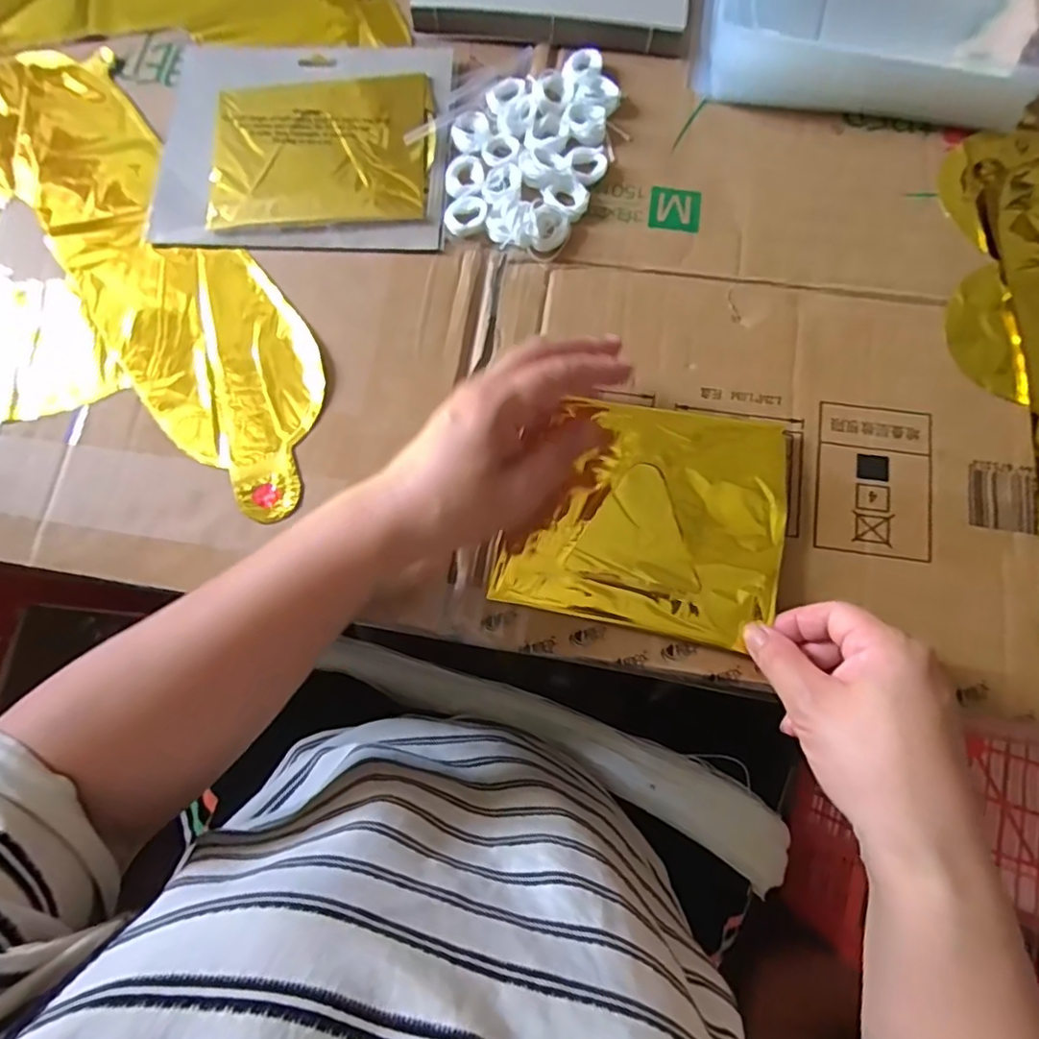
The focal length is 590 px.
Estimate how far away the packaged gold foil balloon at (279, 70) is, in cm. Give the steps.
Endpoints: (162, 149), (447, 147)
True span: about 19.7 cm
Span in pixels = sqrt((447 - 162)^2 + (149 - 147)^2) = 285 px
Depth = focal length * true span / span in pixels = 590 * 19.7 / 285 = 40.8 cm
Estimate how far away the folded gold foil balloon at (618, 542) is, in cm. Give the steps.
Endpoints: (499, 551), (776, 608)
True span: about 16.2 cm
Span in pixels = sqrt((776 - 499)^2 + (608 - 551)^2) = 283 px
Depth = focal length * true span / span in pixels = 590 * 16.2 / 283 = 33.8 cm
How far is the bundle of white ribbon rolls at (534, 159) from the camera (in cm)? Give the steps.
Endpoints: (541, 74), (541, 256)
True span: about 12.2 cm
Span in pixels = 256 - 74 = 182 px
Depth = focal length * true span / span in pixels = 590 * 12.2 / 182 = 39.5 cm
